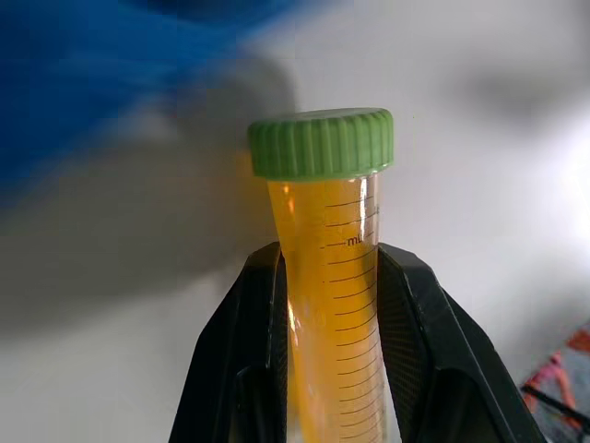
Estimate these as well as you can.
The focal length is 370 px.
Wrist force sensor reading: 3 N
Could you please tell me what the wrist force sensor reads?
3 N
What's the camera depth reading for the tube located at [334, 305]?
~9.0 centimetres.
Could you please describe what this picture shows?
A black two-fingered gripper is around a clear graduated tube with a green ridged cap and an orange-yellow look, above a pale surface with a blurry blue object at the upper left.
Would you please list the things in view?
Green-capped tube, black gripper fingers, blurry blue object, pale surface, red-and-grey patterned item
